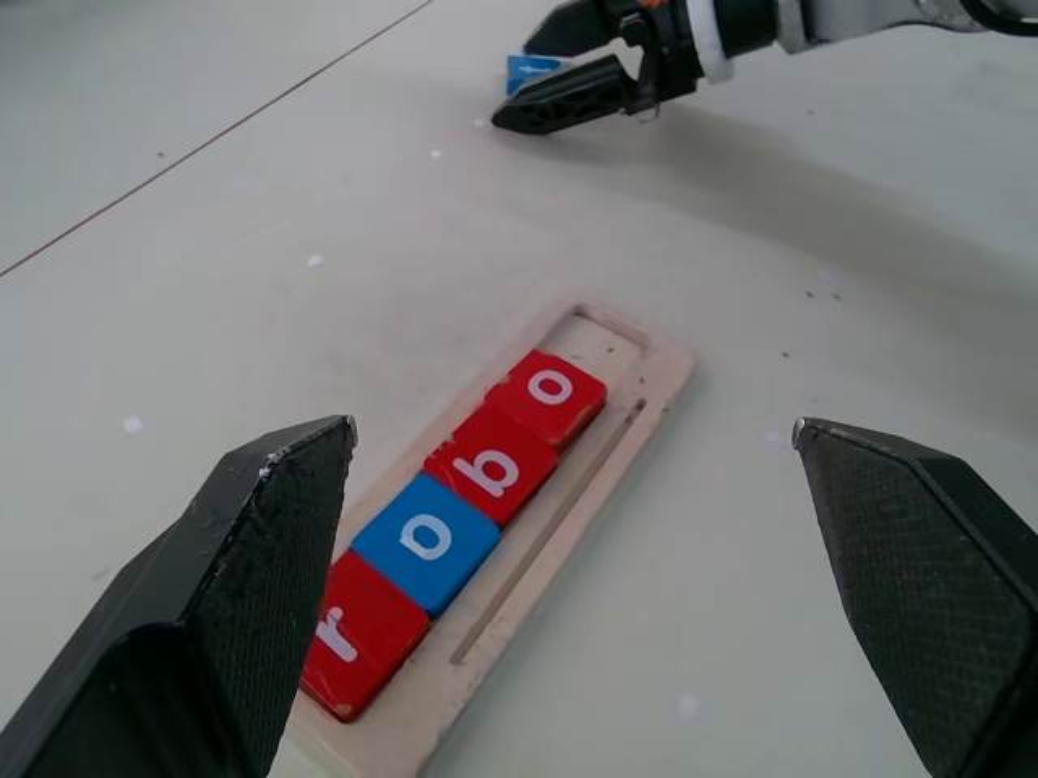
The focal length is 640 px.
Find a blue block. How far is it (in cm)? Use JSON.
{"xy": [427, 542], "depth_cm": 18.5}
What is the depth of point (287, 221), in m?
0.280
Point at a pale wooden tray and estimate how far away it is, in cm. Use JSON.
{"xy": [643, 368], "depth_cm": 23.6}
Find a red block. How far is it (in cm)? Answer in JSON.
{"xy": [368, 628], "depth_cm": 16.9}
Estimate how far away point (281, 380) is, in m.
0.227
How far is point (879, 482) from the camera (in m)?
0.080
